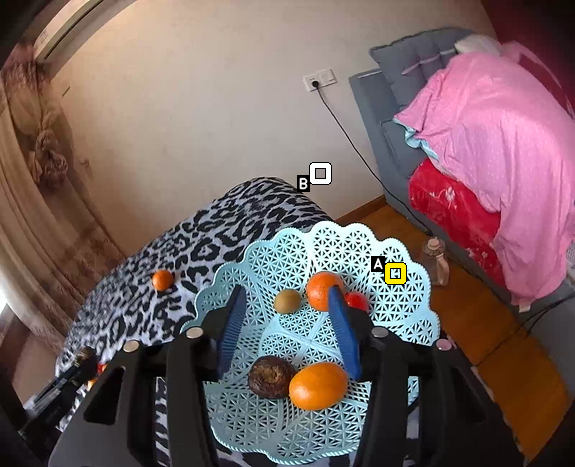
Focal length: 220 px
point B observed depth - 122 centimetres
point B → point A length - 112 centimetres
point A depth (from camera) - 17 centimetres
